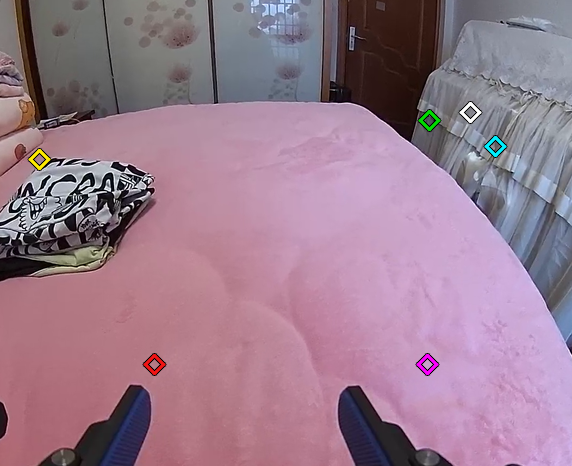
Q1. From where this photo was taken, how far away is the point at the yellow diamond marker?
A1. ~0.997m.

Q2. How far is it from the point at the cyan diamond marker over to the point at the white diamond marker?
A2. ~0.263m.

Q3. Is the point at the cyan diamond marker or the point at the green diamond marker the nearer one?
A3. The point at the cyan diamond marker.

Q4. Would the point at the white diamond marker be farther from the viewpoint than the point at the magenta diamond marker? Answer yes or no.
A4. Yes.

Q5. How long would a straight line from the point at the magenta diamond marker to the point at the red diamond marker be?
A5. ~0.317m.

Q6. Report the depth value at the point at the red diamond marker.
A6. ~0.326m.

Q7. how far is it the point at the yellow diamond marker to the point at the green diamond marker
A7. ~1.874m.

